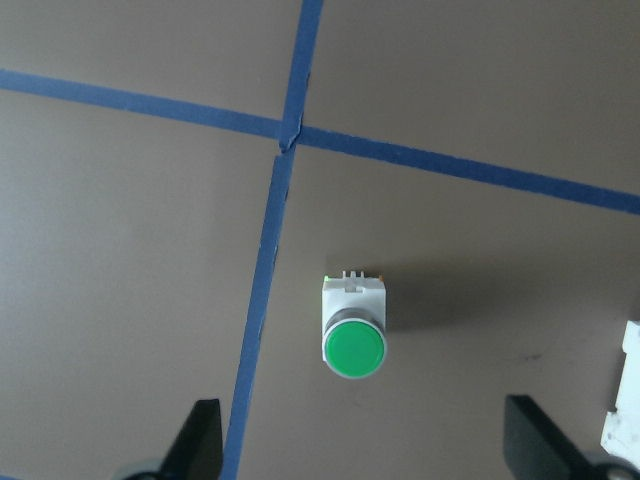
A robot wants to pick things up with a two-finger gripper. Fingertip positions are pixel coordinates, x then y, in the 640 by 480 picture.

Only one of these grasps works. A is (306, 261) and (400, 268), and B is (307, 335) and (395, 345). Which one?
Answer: B

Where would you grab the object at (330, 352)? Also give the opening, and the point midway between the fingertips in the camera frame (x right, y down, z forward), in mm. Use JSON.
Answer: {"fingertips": [[299, 318], [408, 319]], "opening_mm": 52, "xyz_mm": [13, 39, 221]}

